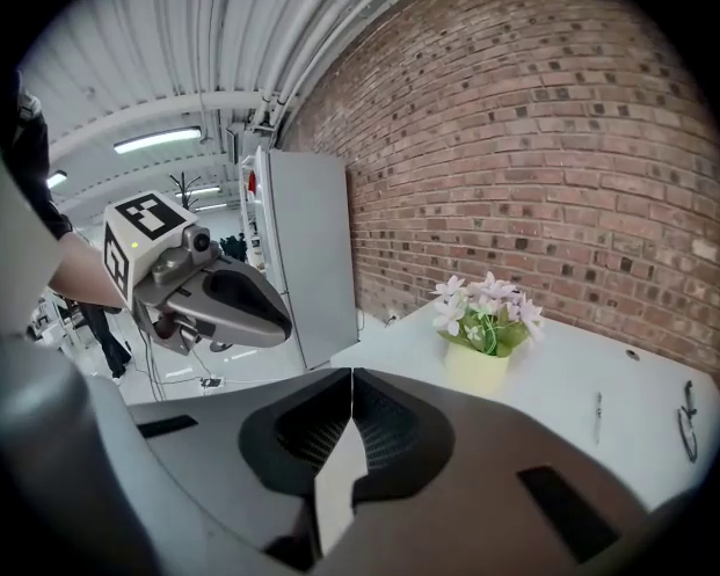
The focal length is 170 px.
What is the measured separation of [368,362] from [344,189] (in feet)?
3.664

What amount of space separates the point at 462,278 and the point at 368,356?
57.8 cm

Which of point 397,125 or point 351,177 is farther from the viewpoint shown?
point 351,177

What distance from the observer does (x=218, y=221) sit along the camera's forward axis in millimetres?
5059

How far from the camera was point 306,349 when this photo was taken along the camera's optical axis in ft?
4.042

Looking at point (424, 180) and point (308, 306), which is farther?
point (308, 306)

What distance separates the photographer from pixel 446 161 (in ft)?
2.019

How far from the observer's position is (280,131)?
200.2 centimetres

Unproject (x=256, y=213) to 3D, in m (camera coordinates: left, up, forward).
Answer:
(0.750, 0.540, 1.101)

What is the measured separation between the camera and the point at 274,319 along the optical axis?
0.144 meters

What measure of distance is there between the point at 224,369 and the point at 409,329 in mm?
1647

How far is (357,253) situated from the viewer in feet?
4.341

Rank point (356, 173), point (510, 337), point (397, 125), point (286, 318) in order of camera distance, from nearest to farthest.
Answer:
point (286, 318) → point (510, 337) → point (397, 125) → point (356, 173)

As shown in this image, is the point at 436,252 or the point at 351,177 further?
the point at 351,177

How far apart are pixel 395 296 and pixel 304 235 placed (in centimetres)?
68.8

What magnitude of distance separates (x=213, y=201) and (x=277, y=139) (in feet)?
14.773

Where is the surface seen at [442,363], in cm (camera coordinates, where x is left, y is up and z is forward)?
(-18.9, -17.3, 36.6)

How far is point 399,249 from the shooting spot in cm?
98.4

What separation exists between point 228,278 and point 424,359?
41.0 cm

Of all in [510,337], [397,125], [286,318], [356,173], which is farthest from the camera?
[356,173]

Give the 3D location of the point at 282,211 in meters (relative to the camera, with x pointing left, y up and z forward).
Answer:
(0.444, 0.438, 0.901)

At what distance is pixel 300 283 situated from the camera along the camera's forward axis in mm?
1084

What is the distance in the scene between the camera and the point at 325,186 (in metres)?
1.013
